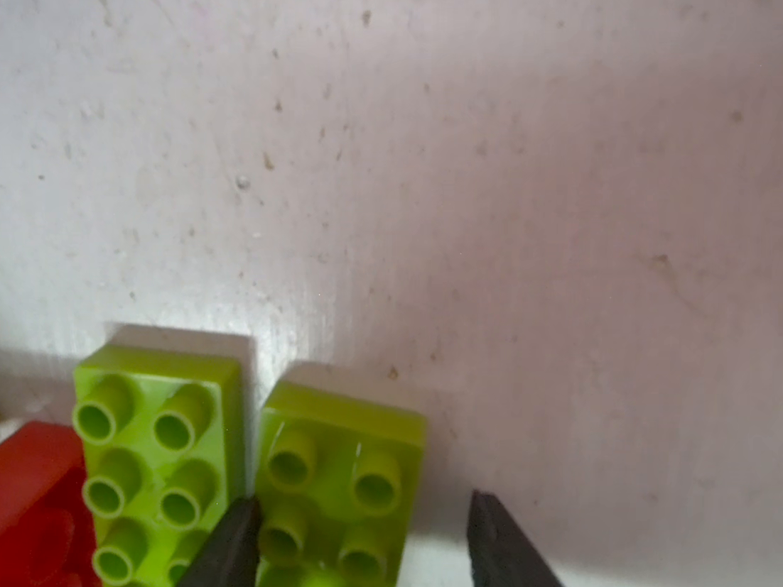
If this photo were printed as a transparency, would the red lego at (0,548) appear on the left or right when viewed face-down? Right
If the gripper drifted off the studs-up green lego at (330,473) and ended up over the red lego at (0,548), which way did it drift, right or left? Left
